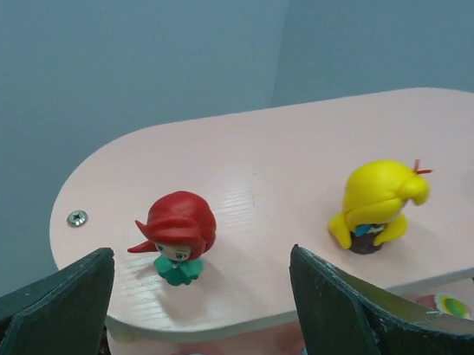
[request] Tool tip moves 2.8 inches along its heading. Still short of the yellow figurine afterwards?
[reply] No.
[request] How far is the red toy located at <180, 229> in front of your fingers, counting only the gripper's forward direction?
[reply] Approx. 0.3 inches.
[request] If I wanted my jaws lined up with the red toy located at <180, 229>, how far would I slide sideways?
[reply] Left by 0.3 inches.
